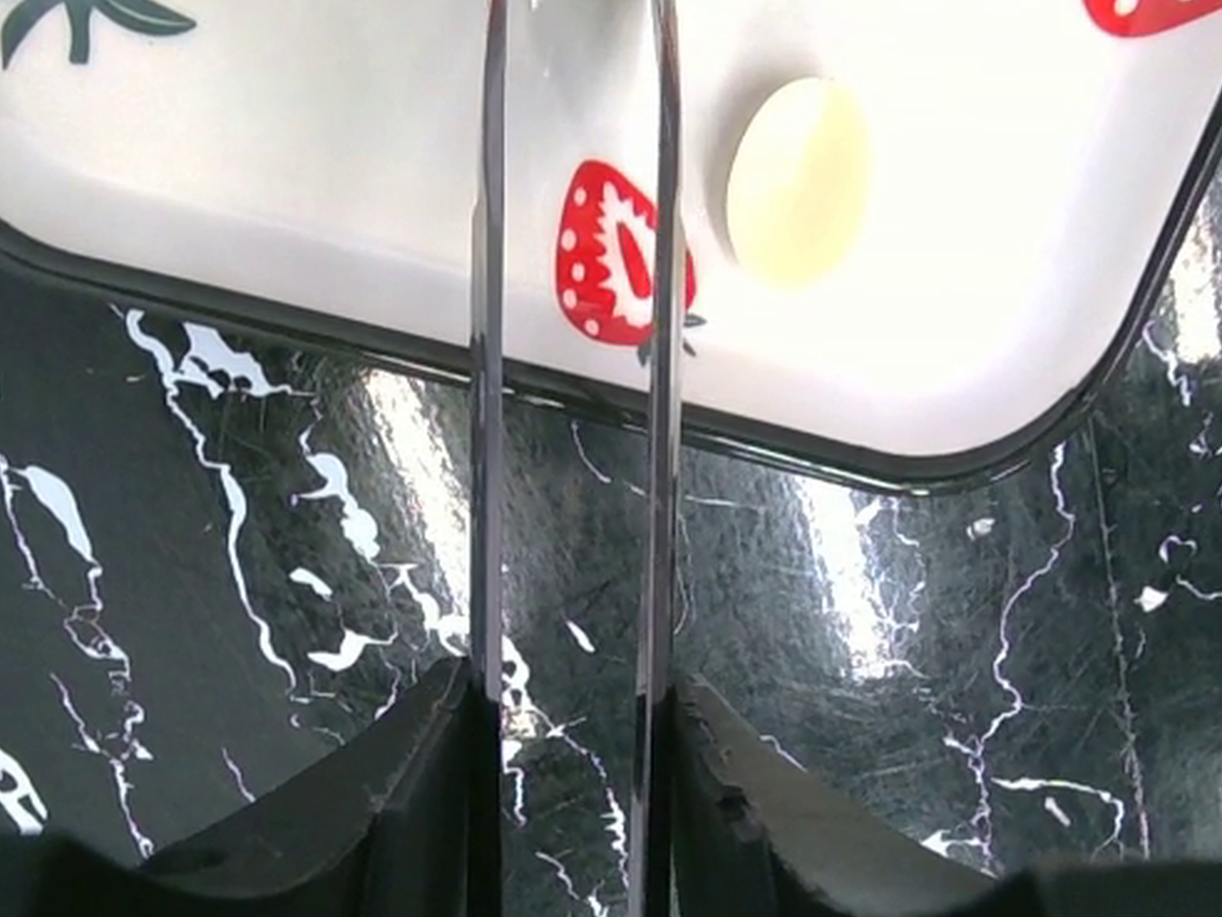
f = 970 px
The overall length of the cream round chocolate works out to 4.1 centimetres.
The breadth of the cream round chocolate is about 2.9 centimetres.
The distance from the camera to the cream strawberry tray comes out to 20.1 centimetres.
